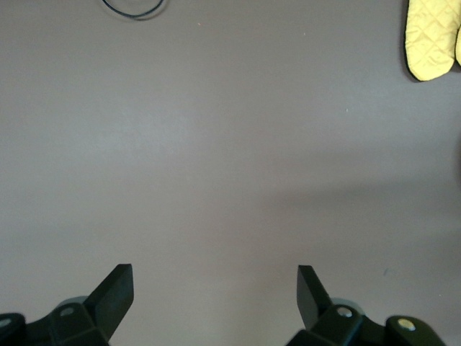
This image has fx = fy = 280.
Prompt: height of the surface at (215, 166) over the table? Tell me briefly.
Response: Its height is 0 millimetres.

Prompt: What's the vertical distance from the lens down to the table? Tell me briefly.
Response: The camera is at 611 millimetres.

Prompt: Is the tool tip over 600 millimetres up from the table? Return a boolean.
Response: false

